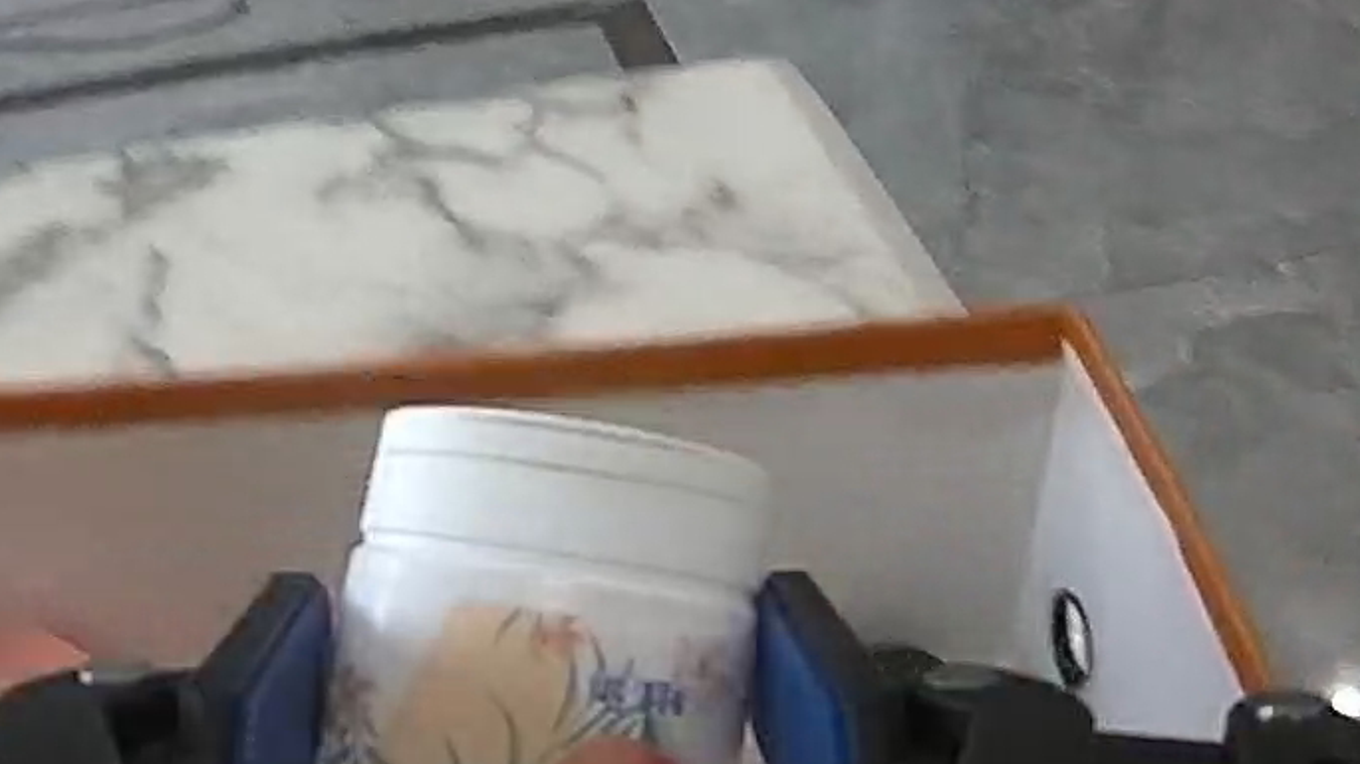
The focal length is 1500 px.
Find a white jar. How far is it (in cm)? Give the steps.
Location: (544, 689)
Edges: (333, 687), (743, 732)
Apparent span = sqrt((743 - 333)^2 + (732 - 687)^2) = 412 px
Real span ≈ 3.6 cm
Depth = focal length * real span / apparent span = 1500 * 3.6 / 412 = 13.1 cm
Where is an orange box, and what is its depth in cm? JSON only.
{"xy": [1144, 510], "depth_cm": 26.2}
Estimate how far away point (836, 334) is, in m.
0.299
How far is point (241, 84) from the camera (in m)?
1.568
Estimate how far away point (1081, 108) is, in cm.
140.2
